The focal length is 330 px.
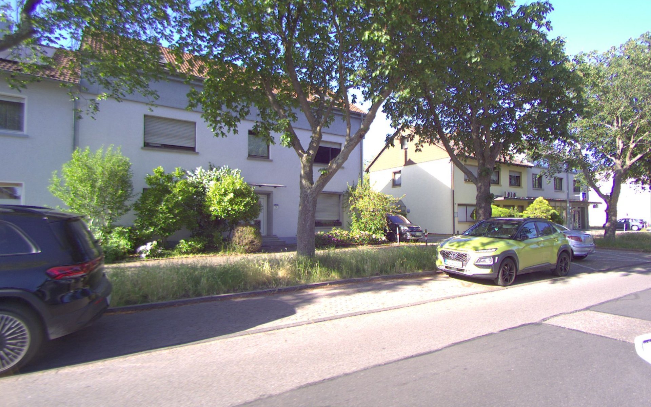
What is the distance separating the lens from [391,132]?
41.9 feet

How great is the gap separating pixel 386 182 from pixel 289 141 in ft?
74.9

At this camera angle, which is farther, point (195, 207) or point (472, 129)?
point (195, 207)

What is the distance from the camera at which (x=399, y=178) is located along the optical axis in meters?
29.1

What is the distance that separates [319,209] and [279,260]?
436 inches

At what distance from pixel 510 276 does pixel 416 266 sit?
2343 millimetres

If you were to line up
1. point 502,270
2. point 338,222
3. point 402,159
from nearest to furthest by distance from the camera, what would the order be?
1. point 502,270
2. point 338,222
3. point 402,159

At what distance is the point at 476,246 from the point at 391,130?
236 inches

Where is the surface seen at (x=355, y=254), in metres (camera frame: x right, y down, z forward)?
(0.77, 1.32, 9.43)

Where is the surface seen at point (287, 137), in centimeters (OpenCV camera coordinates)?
(-101, -164, 836)

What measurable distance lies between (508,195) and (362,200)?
1590 centimetres

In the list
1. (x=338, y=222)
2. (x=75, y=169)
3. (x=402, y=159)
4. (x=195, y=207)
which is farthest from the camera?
(x=402, y=159)

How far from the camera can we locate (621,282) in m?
7.52

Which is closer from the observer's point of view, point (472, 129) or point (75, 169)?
point (75, 169)

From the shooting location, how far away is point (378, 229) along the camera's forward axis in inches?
751

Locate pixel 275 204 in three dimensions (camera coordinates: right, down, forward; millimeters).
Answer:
(-2678, -74, 17047)

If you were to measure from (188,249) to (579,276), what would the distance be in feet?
39.5

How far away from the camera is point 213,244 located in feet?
44.5

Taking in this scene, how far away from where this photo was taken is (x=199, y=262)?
8.09 metres

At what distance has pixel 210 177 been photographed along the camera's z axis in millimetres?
13570

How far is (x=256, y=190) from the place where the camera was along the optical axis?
16.7 metres

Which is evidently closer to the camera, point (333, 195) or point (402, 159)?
point (333, 195)

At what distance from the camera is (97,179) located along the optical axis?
10613 mm
